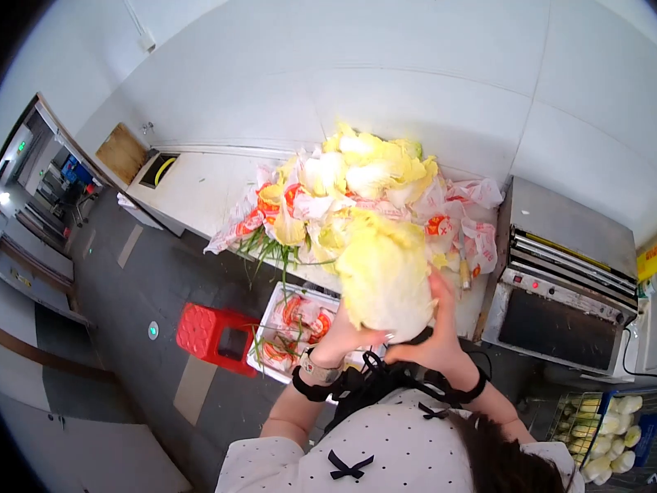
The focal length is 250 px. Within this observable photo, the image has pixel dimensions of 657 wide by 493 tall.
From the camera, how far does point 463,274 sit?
24.16 inches

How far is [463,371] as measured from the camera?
0.879 ft

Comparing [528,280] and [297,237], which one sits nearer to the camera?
[528,280]

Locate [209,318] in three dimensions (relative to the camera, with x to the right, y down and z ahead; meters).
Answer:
(-0.636, 0.371, 1.188)

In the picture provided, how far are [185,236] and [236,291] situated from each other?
0.809m

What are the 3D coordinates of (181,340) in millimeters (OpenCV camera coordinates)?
(-858, 528, 1208)

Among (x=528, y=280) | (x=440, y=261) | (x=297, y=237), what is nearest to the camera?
(x=528, y=280)

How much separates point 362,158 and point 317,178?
0.137 meters

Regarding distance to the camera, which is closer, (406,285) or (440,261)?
(406,285)

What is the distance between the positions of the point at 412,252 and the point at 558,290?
0.528 metres

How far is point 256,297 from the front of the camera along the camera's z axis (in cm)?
176.4

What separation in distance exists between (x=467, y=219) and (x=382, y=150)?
1.066 feet

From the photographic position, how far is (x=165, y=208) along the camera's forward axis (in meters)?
1.201

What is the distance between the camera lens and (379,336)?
24.0 cm

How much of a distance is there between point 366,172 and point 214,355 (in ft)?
3.873

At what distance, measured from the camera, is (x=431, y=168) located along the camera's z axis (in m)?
0.632

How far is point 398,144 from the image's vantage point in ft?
2.125

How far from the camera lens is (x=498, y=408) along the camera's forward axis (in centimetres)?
24.9

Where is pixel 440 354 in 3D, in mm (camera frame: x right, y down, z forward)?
(133, 131, 263)

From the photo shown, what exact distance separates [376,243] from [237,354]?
1.682m

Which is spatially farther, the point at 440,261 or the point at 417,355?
the point at 440,261

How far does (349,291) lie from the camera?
221 mm

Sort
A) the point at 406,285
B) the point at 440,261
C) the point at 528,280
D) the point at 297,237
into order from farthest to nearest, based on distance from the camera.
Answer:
the point at 297,237 → the point at 440,261 → the point at 528,280 → the point at 406,285
